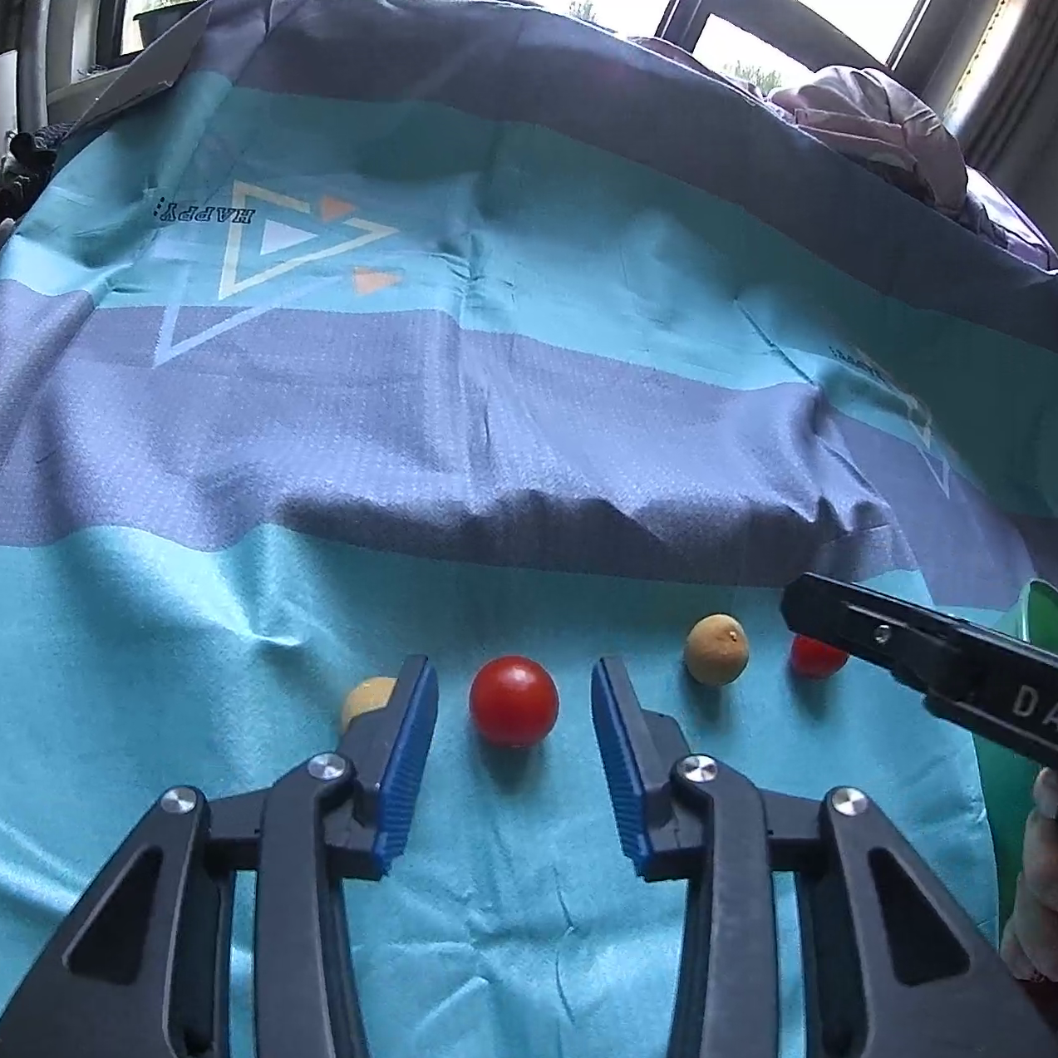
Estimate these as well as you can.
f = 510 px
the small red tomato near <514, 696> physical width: 2.7 centimetres
